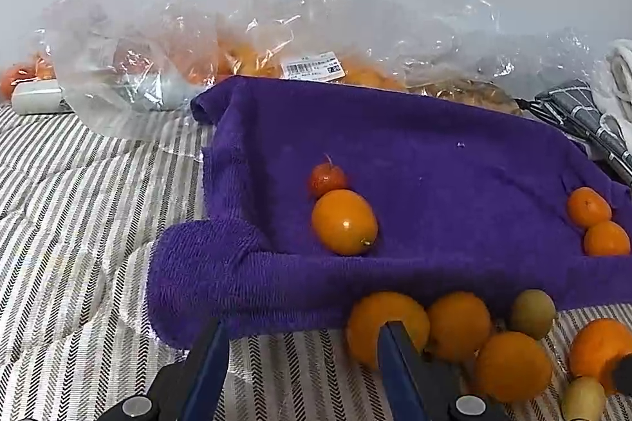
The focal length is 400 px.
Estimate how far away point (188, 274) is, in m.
0.14
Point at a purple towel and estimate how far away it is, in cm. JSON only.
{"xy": [464, 188], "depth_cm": 28.1}
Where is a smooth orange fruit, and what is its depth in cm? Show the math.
Position in the image: (343, 220)
Opposite edges: (320, 239), (369, 206)
Apparent size = sqrt((369 - 320)^2 + (239 - 206)^2) = 59 px
Real size ≈ 3.0 cm
Distance = focal length * real size / apparent size = 400 * 3.0 / 59 = 20.3 cm
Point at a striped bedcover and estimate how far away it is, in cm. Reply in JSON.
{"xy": [7, 310], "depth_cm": 15.0}
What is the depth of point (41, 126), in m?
0.28
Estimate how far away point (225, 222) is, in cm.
15.7
